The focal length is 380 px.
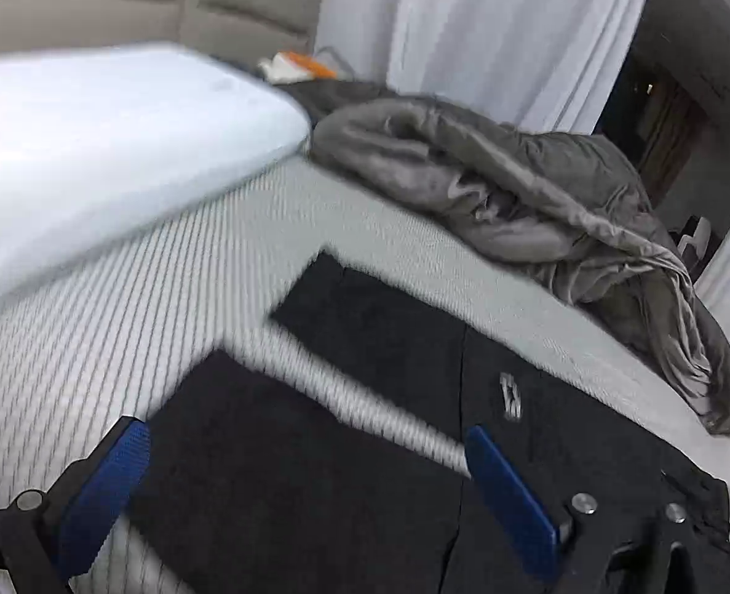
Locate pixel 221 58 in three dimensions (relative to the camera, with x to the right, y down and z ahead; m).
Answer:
(-0.429, -0.786, 0.999)

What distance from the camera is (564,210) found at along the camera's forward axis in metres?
0.654

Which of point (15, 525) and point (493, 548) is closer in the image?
point (15, 525)

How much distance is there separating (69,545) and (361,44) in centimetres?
183.7

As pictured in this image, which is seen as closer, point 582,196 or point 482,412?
point 482,412

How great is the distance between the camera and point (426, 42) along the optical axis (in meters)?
1.418

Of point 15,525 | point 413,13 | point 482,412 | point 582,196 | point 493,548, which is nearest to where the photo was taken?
point 15,525

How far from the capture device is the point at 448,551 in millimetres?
214

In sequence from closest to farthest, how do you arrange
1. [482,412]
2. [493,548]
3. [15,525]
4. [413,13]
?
[15,525]
[493,548]
[482,412]
[413,13]

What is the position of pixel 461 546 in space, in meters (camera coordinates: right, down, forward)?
(0.074, 0.170, 0.219)

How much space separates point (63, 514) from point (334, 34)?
1878 millimetres

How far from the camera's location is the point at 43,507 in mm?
50

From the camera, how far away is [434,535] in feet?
0.724

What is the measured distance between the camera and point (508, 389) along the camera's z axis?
1.383ft

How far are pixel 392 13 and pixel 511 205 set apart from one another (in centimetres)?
124.5

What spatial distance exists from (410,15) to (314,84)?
35.47 inches

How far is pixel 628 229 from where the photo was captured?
0.694m

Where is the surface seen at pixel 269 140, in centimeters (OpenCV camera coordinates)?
(-15.1, -26.4, 58.3)

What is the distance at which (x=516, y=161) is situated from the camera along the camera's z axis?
2.081 ft

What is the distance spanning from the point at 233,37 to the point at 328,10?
66.1 cm

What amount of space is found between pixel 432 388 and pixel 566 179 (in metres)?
0.569

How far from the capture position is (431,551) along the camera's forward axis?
0.210 m
